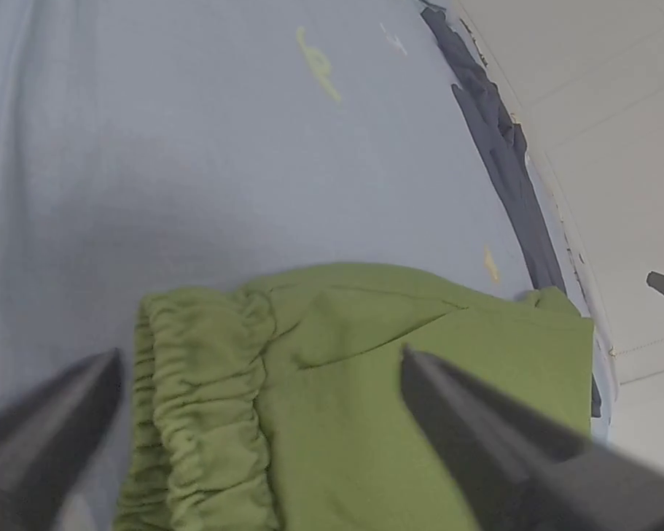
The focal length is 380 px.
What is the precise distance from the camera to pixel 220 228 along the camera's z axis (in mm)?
116

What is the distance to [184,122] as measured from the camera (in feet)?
0.374

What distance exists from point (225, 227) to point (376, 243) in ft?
0.292

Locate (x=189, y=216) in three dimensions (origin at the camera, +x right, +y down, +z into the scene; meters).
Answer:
(-0.042, -0.014, 0.107)

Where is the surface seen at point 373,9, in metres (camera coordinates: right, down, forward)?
(0.054, -0.263, 0.342)

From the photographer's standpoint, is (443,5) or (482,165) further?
(443,5)

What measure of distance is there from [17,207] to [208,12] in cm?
12.7

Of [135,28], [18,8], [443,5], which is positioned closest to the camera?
[18,8]

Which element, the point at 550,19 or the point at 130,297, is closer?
the point at 130,297

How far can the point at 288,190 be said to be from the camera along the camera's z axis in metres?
0.147

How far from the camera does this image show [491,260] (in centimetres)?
34.0

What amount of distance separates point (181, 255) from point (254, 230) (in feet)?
0.102

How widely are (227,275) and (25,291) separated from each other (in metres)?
0.057

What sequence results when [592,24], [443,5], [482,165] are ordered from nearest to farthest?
[482,165], [443,5], [592,24]

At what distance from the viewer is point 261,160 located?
0.139 m

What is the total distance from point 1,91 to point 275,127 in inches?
4.21

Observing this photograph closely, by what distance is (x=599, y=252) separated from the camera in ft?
2.814

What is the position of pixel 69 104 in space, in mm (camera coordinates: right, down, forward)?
(-72, -42, 82)

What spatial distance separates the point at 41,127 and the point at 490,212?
0.398 meters

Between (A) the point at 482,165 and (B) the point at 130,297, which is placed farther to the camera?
(A) the point at 482,165

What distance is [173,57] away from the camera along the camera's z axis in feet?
0.381

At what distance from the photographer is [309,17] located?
21.8 cm

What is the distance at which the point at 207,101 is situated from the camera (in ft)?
0.409
